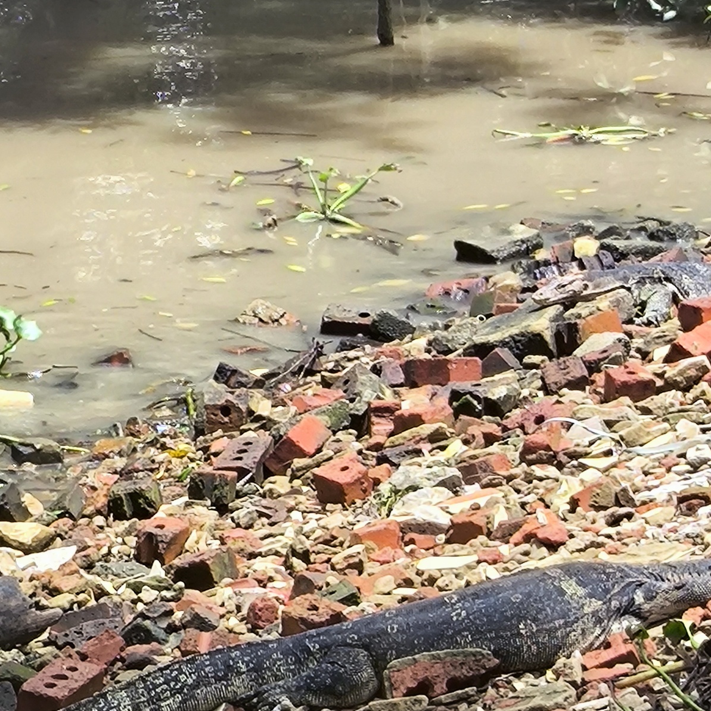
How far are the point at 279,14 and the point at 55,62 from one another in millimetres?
1883

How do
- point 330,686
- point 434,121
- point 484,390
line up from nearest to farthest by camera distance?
point 330,686, point 484,390, point 434,121

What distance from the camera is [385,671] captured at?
3.91 metres

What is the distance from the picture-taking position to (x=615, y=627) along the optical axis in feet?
13.0

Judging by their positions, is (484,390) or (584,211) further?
(584,211)

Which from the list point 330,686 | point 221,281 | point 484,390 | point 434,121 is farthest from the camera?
point 434,121

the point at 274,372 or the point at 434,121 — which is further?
the point at 434,121

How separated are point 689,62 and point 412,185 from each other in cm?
303

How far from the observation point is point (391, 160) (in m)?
9.45

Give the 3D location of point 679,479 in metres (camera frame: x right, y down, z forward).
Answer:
(0.95, 0.36, 4.92)

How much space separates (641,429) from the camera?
17.7 ft

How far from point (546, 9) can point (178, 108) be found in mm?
3516

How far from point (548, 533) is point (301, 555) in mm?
760

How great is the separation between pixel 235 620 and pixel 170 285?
3414 mm

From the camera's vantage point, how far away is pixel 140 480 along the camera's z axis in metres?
5.61

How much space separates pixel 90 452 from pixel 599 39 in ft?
22.1

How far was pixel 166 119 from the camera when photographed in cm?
1023

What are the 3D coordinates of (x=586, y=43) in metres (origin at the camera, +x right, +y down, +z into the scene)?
(1.61, -2.18, 11.72)

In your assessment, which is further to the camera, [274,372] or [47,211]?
[47,211]

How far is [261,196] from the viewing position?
886 centimetres

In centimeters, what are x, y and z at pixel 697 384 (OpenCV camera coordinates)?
(118, 10, 576)

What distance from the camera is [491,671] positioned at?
3.89 metres

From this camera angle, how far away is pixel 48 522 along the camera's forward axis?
5545mm
